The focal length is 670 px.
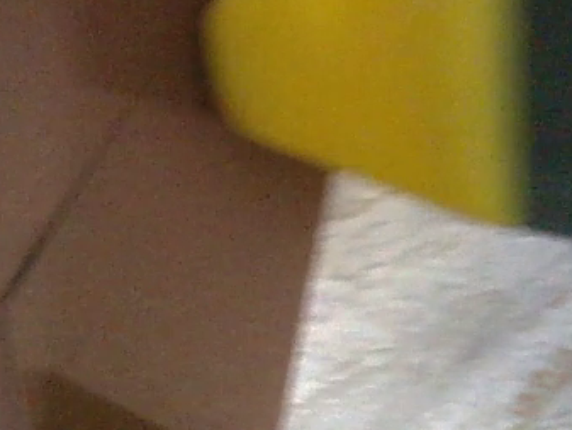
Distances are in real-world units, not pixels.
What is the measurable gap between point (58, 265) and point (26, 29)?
2.7cm

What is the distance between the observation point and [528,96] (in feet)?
0.197

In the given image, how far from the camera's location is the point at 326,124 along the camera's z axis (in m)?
0.074

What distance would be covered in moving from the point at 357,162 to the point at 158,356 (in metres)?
0.038

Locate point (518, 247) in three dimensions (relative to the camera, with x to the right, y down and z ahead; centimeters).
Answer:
(4.9, 0.7, 14.7)

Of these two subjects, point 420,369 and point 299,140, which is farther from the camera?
point 420,369

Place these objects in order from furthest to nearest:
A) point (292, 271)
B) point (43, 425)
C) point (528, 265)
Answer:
point (528, 265)
point (292, 271)
point (43, 425)

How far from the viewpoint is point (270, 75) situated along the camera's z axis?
0.078 metres

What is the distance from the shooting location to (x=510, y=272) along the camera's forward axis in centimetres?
14.6

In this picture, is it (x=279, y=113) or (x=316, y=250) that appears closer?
(x=279, y=113)

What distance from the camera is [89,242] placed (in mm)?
79

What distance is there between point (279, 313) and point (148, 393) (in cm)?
2.4

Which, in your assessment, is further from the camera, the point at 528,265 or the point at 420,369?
the point at 528,265

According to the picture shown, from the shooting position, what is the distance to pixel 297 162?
101mm

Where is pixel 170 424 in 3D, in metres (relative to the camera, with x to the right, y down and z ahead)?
(-0.016, 0.029, 0.090)

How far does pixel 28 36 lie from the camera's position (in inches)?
2.81

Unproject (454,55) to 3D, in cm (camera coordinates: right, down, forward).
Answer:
(1.4, -1.4, 6.1)

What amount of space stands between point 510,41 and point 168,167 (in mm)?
44

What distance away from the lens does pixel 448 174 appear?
6.5 cm

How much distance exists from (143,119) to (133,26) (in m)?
0.011

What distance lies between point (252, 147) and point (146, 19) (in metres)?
0.023

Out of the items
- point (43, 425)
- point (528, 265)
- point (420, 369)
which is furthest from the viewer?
point (528, 265)

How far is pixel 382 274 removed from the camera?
11.7cm
